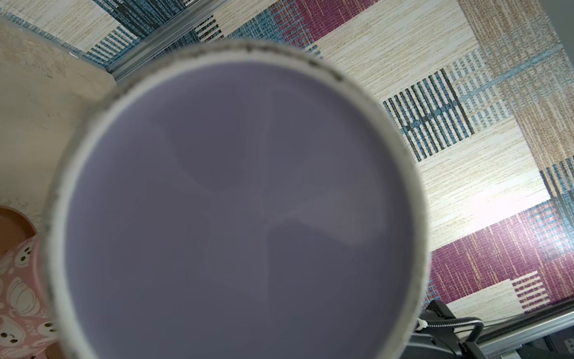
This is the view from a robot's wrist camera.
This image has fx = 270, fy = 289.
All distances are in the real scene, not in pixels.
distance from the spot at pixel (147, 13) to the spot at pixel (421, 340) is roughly 79.5 cm
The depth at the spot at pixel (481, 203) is 71.9 cm.
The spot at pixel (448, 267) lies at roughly 73.5 cm from the camera.
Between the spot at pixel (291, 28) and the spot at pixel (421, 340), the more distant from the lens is the spot at pixel (291, 28).
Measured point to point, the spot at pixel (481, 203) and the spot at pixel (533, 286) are 22.6 cm apart.
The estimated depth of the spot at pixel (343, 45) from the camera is 69.8 cm.
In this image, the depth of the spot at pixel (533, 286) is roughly 74.0 cm.
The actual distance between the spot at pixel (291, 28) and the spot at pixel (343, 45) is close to 13.5 cm.
